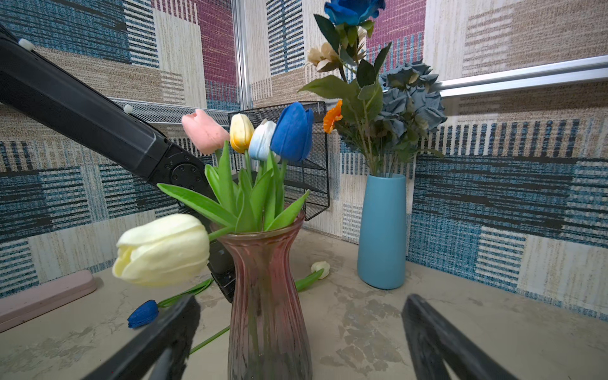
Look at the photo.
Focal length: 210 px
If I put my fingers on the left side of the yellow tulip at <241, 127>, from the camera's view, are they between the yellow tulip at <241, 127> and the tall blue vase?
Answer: no
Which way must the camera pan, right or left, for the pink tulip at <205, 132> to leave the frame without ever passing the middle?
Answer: right
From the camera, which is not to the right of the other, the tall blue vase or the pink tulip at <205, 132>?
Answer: the pink tulip
